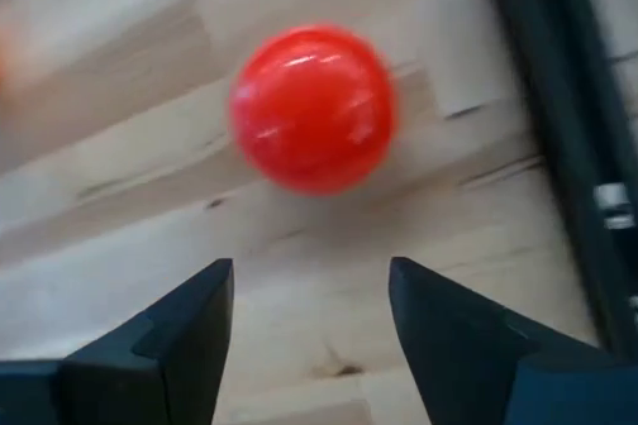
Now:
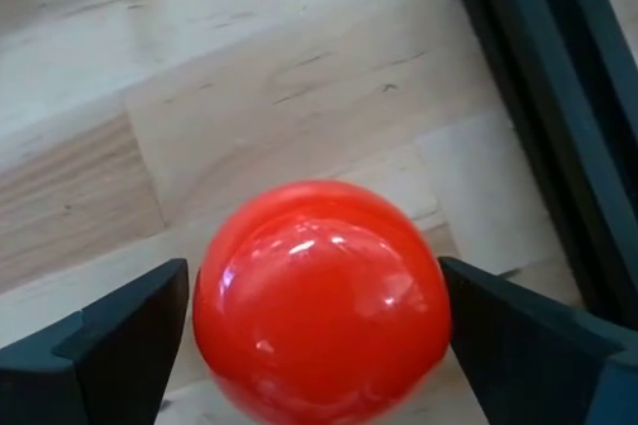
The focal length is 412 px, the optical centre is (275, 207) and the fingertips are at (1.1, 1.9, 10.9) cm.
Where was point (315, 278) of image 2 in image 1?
[301, 83]
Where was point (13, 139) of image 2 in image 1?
[114, 18]
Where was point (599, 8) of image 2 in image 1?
out of view
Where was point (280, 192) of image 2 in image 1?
[290, 34]
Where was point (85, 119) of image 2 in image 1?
[163, 0]
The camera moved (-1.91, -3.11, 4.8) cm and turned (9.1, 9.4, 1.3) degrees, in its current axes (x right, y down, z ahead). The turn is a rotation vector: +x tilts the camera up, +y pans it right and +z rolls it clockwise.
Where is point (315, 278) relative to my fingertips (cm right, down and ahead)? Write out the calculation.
Same point in image 1: (301, 83)
Lens distortion: small
Corrected for the turn = (301, 83) rotated by (-9.1, -9.4, -1.3) degrees = (231, 152)
Shift in y = 152 - 278 = -126 px
Pixels from centre = 152 - 207 = -55 px
Depth = (focal length * move down - pixels from centre * move ahead) / shift = (412 * (-3.11) - (-55) * 4.8) / (-126) = (-1281.32 - (-264)) / (-126) = -1017.32 / (-126) = 8.1 cm
Right of the camera = (x - centre x) * depth / focal length = (315 - 275) * 8.1 / 412 = 0.8 cm
Down from the camera = (y - centre y) * depth / focal length = (278 - 207) * 8.1 / 412 = 1.4 cm
From the fingertips = (right, down, depth) - fingertips = (0.8, 1.4, 8.1) - (1.1, 1.9, 10.9) = (-0.3, -0.5, -2.8) cm
Is that point where the fingertips would close? maybe
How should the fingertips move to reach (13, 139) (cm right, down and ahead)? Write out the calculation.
Same point in image 1: (114, 18)
Lens distortion: small
Corrected for the turn = (114, 18) rotated by (-9.1, -9.4, -1.3) degrees = (39, 85)
Shift in y = 85 - 139 = -54 px
Pixels from centre = 85 - 207 = -122 px
Depth = (focal length * move down - pixels from centre * move ahead) / shift = (412 * (-3.11) - (-122) * 4.8) / (-54) = (-1281.32 - (-585.6)) / (-54) = -695.72 / (-54) = 12.9 cm
Right of the camera = (x - centre x) * depth / focal length = (13 - 275) * 12.9 / 412 = -8.2 cm
Down from the camera = (y - centre y) * depth / focal length = (139 - 207) * 12.9 / 412 = -2.1 cm
From the fingertips = (right, down, depth) - fingertips = (-8.2, -2.1, 12.9) - (1.1, 1.9, 10.9) = (-9.3, -4.0, 2.0) cm
Is that point where the fingertips would close? no
